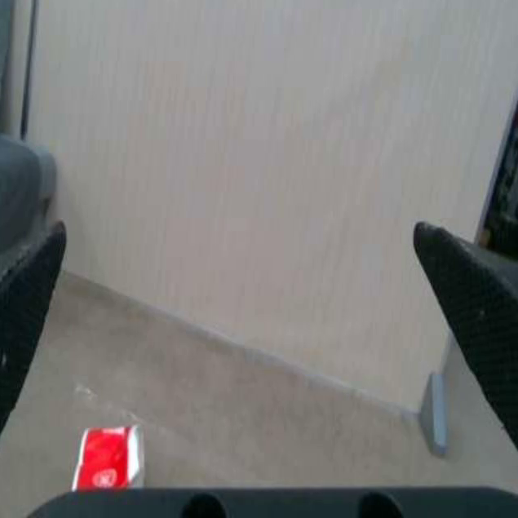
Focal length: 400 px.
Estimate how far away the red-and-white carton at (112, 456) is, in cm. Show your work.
Real size ~ 10.8 cm
Edge pixels: (77, 459), (143, 455)
Size in the image = sqrt((143 - 77)**2 + (459 - 455)**2) = 66 px
Depth = focal length * real size / size in the image = 400 * 10.8 / 66 = 65.5 cm
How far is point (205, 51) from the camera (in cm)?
110.8
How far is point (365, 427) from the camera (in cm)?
101.8
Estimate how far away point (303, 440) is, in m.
0.92
